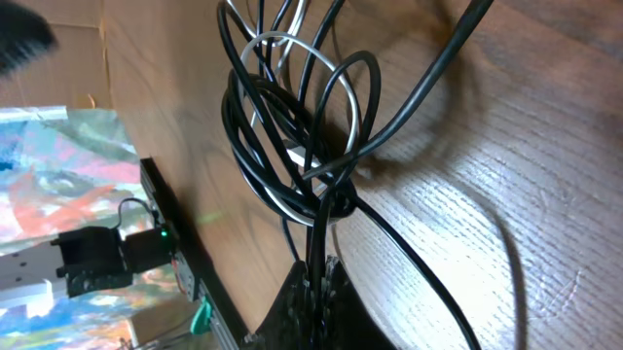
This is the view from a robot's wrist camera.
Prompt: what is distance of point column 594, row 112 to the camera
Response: Point column 594, row 112 appears at a camera distance of 4.4 in.

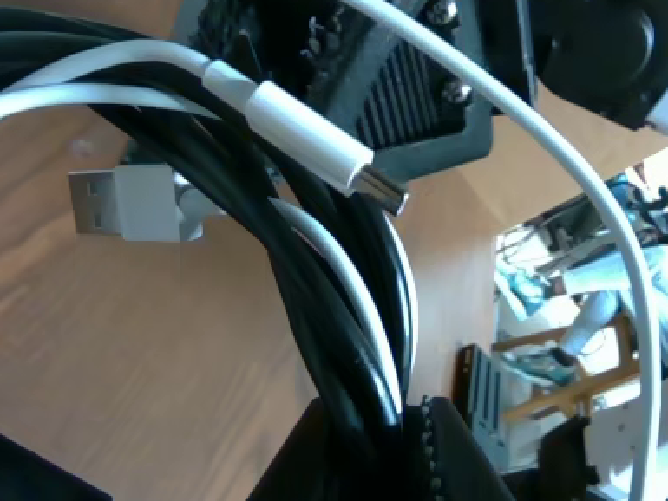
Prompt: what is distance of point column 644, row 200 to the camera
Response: Point column 644, row 200 appears at a camera distance of 91.5 in.

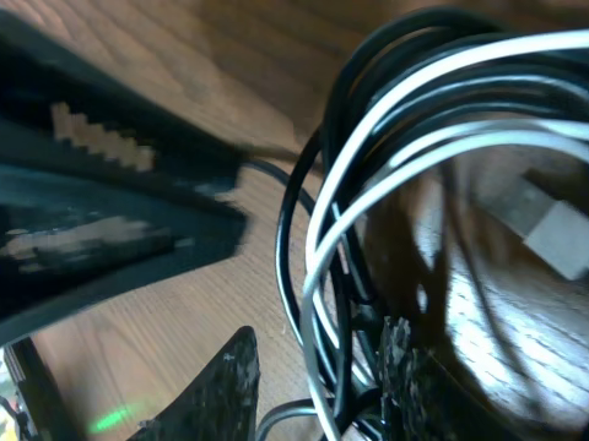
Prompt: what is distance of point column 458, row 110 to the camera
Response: Point column 458, row 110 appears at a camera distance of 3.6 in.

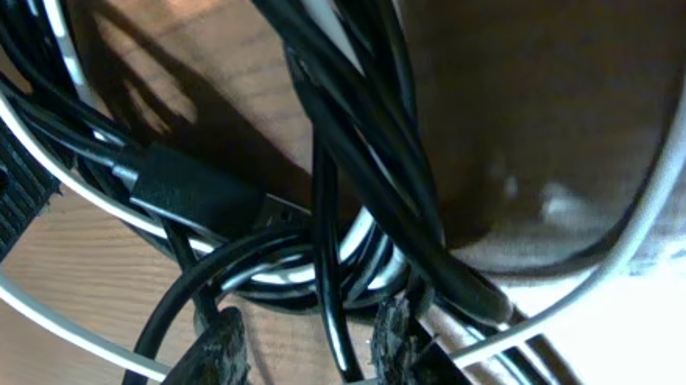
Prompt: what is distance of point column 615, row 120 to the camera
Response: Point column 615, row 120 appears at a camera distance of 3.1 in.

